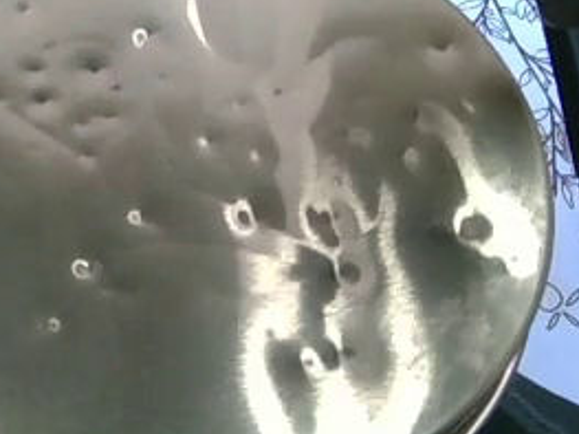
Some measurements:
Subtracting the depth of the spot at pixel <210, 386> from that of the spot at pixel <509, 408> gives three centimetres.
From the spot at pixel <322, 402> to the spot at pixel <395, 124> it is three centimetres.
From the lens, the spot at pixel <227, 353> is about eight centimetres away.
In camera coordinates, the spot at pixel <91, 272> has a depth of eight centimetres.
distance from the spot at pixel <496, 267> to the spot at pixel <210, 386> is roughly three centimetres
